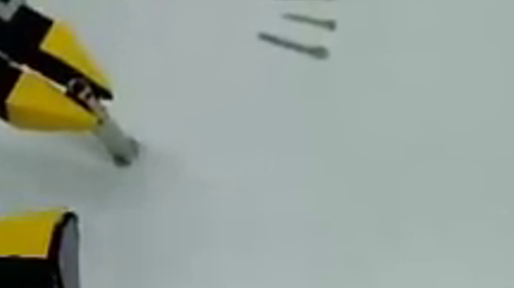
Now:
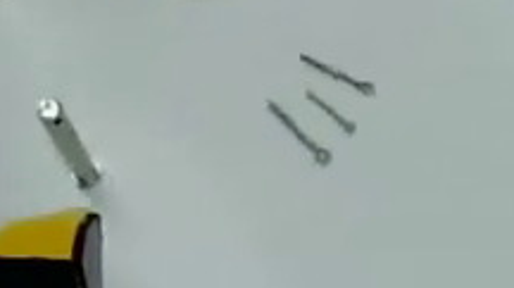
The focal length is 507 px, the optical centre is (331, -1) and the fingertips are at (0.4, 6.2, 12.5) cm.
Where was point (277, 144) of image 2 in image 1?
[274, 59]
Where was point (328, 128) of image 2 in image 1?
[312, 32]
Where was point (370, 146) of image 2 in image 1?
[353, 32]
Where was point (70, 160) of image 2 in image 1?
[105, 142]
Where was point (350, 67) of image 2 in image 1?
out of view
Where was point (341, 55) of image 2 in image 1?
out of view
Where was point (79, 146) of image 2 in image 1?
[113, 126]
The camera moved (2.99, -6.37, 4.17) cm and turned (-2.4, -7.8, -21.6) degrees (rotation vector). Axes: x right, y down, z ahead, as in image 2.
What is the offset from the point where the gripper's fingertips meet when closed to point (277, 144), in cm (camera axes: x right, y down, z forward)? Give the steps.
Match in image 1: (274, 59)
Lens distortion: small
With the camera's turn undone = (274, 59) rotated by (2.4, 7.8, 21.6) degrees = (328, 26)
Parallax in y = 26 - 144 = -118 px
Pixels from centre = 26 - (-1) = 27 px
Depth = (focal length * move down - pixels from centre * move ahead) / parallax = (507 * (-6.37) - 27 * 4.17) / (-118) = (-3229.59 - 112.59) / (-118) = -3342.18 / (-118) = 28.3 cm
Right of the camera ≈ -3.1 cm
Down from the camera ≈ 8.3 cm
From the fingertips = (right, down, depth) - fingertips = (-3.1, 8.3, 28.3) - (0.4, 6.2, 12.5) = (-3.5, 2.1, 15.8) cm
Between the fingers? no
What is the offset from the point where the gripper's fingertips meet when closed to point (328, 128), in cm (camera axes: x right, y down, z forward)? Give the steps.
Match in image 1: (312, 32)
Lens distortion: small
With the camera's turn undone = (312, 32) rotated by (2.4, 7.8, 21.6) degrees = (373, 15)
Parallax in y = 15 - 128 = -113 px
Pixels from centre = 15 - (-1) = 16 px
Depth = (focal length * move down - pixels from centre * move ahead) / parallax = (507 * (-6.37) - 16 * 4.17) / (-113) = (-3229.59 - 66.72) / (-113) = -3296.31 / (-113) = 29.2 cm
Right of the camera ≈ -0.1 cm
Down from the camera ≈ 7.6 cm
From the fingertips = (right, down, depth) - fingertips = (-0.1, 7.6, 29.2) - (0.4, 6.2, 12.5) = (-0.5, 1.4, 16.7) cm
Between the fingers? no
